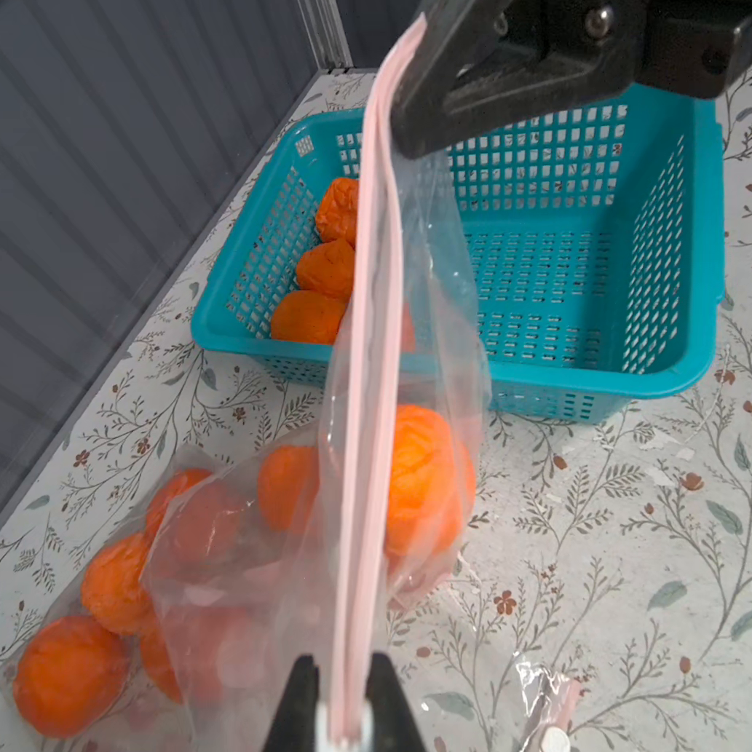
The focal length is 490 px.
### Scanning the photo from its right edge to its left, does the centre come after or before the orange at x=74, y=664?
before

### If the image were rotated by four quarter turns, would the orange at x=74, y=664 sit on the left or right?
left

